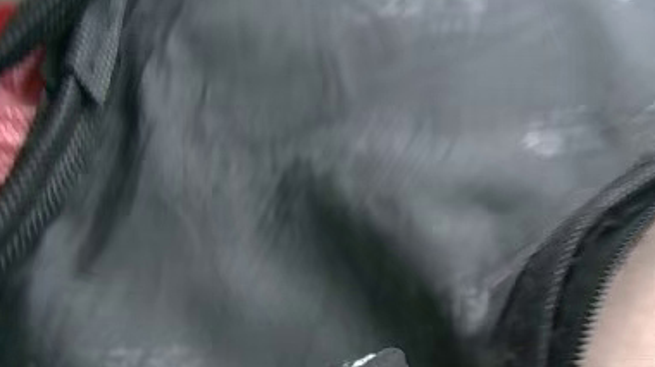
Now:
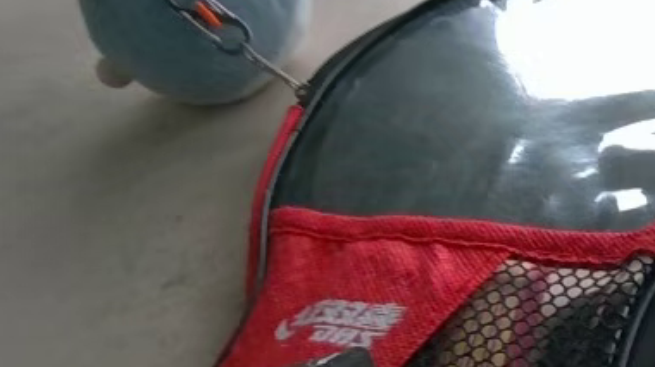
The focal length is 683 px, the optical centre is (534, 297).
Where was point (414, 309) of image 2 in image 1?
moved
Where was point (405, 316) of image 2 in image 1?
moved
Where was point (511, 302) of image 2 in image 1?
moved
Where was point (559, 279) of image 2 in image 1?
moved
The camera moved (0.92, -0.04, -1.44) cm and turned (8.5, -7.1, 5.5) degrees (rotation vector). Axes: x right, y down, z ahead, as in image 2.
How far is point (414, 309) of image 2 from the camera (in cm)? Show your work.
Match in image 1: it moved, so can't triangulate
Depth: about 16.0 cm
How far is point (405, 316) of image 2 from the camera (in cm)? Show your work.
Match in image 1: it moved, so can't triangulate
Depth: about 15.9 cm
